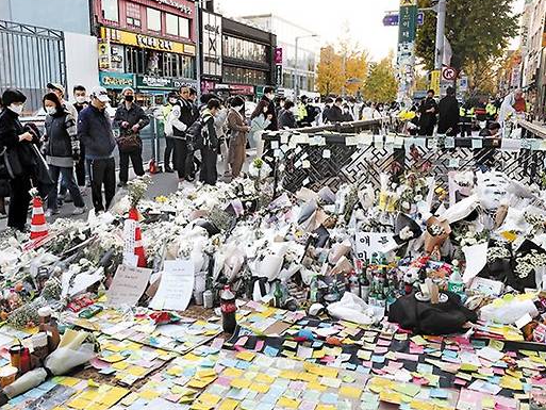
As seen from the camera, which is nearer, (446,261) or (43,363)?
(43,363)

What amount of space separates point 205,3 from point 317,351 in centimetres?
4555

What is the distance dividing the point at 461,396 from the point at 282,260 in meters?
1.95

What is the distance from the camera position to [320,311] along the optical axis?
4.28 metres

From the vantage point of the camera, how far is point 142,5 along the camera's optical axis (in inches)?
1334

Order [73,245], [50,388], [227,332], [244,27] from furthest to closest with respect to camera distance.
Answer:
[244,27], [73,245], [227,332], [50,388]

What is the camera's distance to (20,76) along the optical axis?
2003cm

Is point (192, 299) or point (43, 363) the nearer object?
point (43, 363)

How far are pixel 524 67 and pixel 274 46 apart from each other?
31.5m

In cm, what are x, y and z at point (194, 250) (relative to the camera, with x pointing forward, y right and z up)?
(469, -69, -40)

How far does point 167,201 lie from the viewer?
22.6 feet

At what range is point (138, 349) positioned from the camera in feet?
12.2

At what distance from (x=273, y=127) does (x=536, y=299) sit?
8118 millimetres

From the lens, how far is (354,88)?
64664mm

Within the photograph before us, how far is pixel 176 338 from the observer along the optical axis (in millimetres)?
3888

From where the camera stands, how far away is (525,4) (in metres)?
73.5

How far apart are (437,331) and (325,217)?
2265 mm

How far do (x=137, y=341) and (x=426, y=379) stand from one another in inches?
76.9

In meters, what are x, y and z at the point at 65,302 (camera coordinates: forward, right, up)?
(4.29, -1.67, -0.79)

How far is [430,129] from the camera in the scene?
15255mm

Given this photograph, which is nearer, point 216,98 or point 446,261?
point 446,261

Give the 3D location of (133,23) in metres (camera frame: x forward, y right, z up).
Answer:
(32.90, -8.61, 11.18)

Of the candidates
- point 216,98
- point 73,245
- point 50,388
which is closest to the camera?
point 50,388
